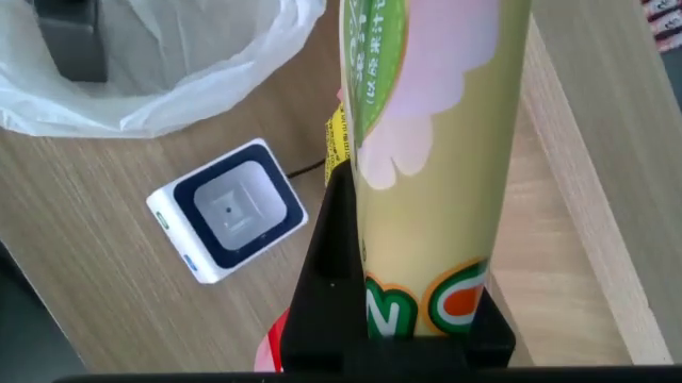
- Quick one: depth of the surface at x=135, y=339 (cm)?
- 31.3 centimeters
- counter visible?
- yep
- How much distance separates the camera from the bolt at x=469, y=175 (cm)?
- There isn't a bolt in this view.
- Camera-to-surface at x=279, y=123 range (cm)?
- 40.0 centimeters
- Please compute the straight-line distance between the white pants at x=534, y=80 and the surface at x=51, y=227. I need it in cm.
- I'd need a view that shows the white pants, and this one doesn't.
